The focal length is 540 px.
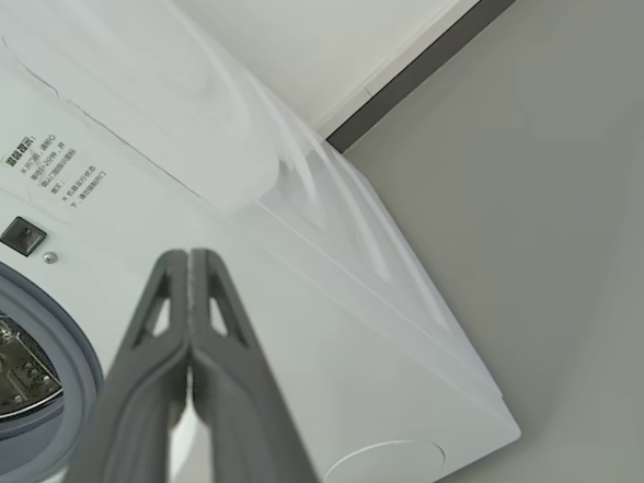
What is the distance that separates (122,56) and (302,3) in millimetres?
549

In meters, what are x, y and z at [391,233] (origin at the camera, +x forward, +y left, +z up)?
(0.762, -0.086, 0.011)

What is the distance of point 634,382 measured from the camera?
1.772ft

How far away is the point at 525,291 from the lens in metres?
0.655

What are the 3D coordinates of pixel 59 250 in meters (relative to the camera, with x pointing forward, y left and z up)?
(0.319, 0.165, -0.005)

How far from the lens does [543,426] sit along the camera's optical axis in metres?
0.566

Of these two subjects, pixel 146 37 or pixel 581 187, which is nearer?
pixel 146 37

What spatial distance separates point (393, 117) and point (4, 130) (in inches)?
31.55

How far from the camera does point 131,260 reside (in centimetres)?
31.5

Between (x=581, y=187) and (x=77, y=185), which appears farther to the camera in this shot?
(x=581, y=187)

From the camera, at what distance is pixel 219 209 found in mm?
316

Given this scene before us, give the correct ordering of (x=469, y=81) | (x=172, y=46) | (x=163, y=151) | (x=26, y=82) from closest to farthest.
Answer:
(x=26, y=82) → (x=163, y=151) → (x=172, y=46) → (x=469, y=81)

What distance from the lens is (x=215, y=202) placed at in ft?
1.046

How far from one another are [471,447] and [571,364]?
0.417ft

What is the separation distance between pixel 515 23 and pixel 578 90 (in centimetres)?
20.7

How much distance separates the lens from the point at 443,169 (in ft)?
2.766

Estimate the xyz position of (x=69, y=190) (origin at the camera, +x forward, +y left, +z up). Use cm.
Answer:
(27.6, 13.7, 2.9)

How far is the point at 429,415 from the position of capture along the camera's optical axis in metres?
0.492

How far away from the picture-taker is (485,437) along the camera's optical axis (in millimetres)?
537

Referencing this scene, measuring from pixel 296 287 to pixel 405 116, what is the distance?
2.183 feet

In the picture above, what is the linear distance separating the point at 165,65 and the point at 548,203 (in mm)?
470

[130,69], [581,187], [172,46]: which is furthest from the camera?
[581,187]

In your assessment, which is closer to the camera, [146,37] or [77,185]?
[77,185]
